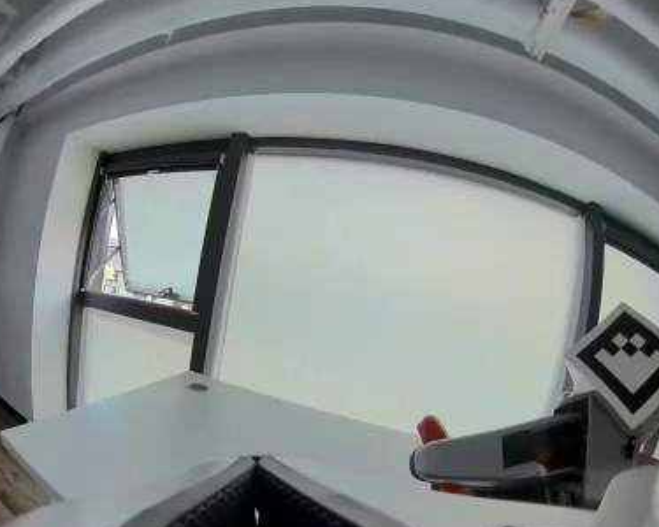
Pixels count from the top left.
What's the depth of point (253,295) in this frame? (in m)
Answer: 1.084 m
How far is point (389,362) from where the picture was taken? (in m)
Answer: 1.029 m
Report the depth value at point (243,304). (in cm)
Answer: 107.8 cm
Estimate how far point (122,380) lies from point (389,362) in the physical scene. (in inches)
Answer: 53.3 in
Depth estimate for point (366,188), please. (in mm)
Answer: 1162 mm
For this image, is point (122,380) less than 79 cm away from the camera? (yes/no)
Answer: no
